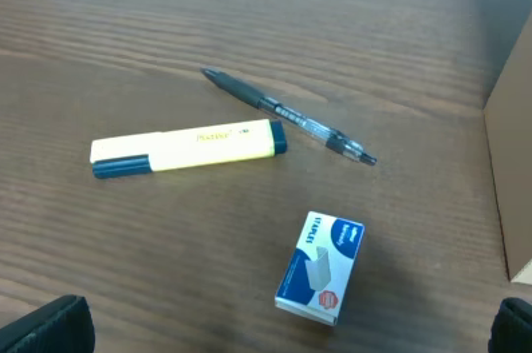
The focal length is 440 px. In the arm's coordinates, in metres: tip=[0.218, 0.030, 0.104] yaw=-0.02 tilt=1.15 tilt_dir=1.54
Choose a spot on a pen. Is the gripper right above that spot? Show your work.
Pen: pixel (341, 145)
Where the gripper would land: below the picture
Error right in the picture ≈ 0.036 m
Error up in the picture ≈ 0.154 m
Picture right, in the arm's axes = (cos(yaw), sin(yaw)) = (cos(-0.02), sin(-0.02)) = (1.000, -0.020)
Picture up, in the arm's axes = (-sin(yaw), cos(yaw)) = (0.020, 1.000)
Move = error right · picture right + error up · picture up = 0.036 · (1.000, -0.020) + 0.154 · (0.020, 1.000) = (0.039, 0.153) m
Target = tip + move = (0.218, 0.030) + (0.039, 0.153) = (0.257, 0.183) m
Length of the move = √(0.039² + 0.153²) = 0.158 m
Lined up (within 0.02 m)? 0.158 ≥ 0.02, so no
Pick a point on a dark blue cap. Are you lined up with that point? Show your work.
Dark blue cap: pixel (126, 166)
Where the gripper would land: below the picture
Error right in the picture ≈ -0.093 m
Error up in the picture ≈ 0.129 m
Picture right, in the arm's axes = (cos(yaw), sin(yaw)) = (cos(-0.02), sin(-0.02)) = (1.000, -0.020)
Picture up, in the arm's axes = (-sin(yaw), cos(yaw)) = (0.020, 1.000)
Move = error right · picture right + error up · picture up = -0.093 · (1.000, -0.020) + 0.129 · (0.020, 1.000) = (-0.090, 0.131) m
Target = tip + move = (0.218, 0.030) + (-0.090, 0.131) = (0.128, 0.161) m
Length of the move = √((-0.090)² + 0.131²) = 0.159 m
Lined up (within 0.02 m)? 0.159 ≥ 0.02, so no
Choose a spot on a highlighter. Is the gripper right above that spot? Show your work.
Highlighter: pixel (149, 153)
Where the gripper would land: below the picture
Error right in the picture ≈ -0.080 m
Error up in the picture ≈ 0.136 m
Picture right, in the arm's axes = (cos(yaw), sin(yaw)) = (cos(-0.02), sin(-0.02)) = (1.000, -0.020)
Picture up, in the arm's axes = (-sin(yaw), cos(yaw)) = (0.020, 1.000)
Move = error right · picture right + error up · picture up = -0.080 · (1.000, -0.020) + 0.136 · (0.020, 1.000) = (-0.077, 0.138) m
Target = tip + move = (0.218, 0.030) + (-0.077, 0.138) = (0.141, 0.168) m
Length of the move = √((-0.077)² + 0.138²) = 0.158 m
Lined up (within 0.02 m)? 0.158 ≥ 0.02, so no
